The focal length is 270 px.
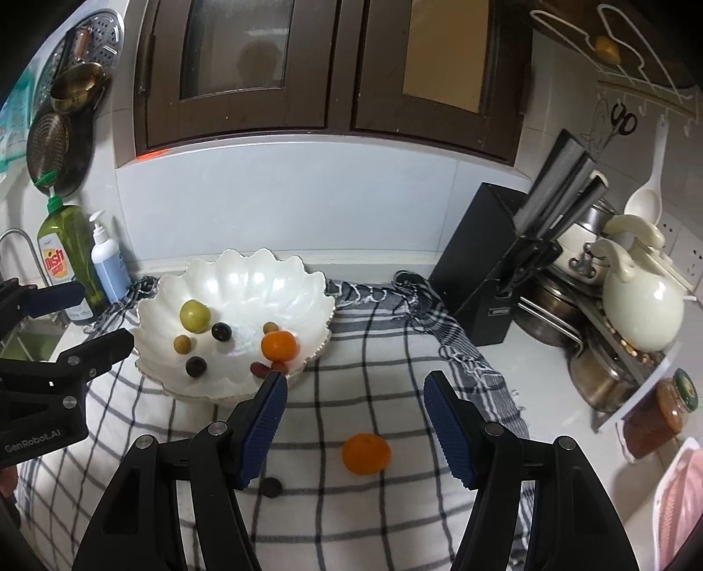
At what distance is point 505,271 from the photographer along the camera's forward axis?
0.310 meters

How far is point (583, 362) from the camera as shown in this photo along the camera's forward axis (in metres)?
0.319

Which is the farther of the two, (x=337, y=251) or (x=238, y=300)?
(x=337, y=251)

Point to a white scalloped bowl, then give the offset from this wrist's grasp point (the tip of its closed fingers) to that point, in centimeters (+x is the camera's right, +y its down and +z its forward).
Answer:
[246,281], offset (-17.9, -7.0, 28.9)

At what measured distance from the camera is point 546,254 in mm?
266

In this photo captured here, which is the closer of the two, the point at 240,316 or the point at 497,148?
the point at 240,316

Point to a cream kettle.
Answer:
[641, 303]

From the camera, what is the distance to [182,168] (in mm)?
320

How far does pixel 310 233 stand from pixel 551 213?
1.178 ft

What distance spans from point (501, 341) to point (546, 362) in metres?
0.100

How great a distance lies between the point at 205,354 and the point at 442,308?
0.366 meters

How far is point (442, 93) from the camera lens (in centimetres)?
36.7

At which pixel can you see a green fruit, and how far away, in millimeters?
[194, 315], 325 millimeters

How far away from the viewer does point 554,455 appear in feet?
0.184

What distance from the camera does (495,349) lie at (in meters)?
0.394

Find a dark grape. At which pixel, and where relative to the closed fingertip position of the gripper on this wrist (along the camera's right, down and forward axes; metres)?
(271,487), offset (-0.081, 0.138, 0.074)

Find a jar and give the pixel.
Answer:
[658, 413]

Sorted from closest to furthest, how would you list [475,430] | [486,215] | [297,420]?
1. [475,430]
2. [297,420]
3. [486,215]

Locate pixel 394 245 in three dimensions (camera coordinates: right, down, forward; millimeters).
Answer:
(70, -102, 479)

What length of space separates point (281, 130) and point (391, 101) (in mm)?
193

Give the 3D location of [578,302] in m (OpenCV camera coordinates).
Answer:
(0.343, 0.000, 0.312)

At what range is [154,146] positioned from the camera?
1.067 feet

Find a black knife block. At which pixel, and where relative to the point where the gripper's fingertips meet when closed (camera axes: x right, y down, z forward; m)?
(488,269), offset (0.170, -0.080, 0.190)
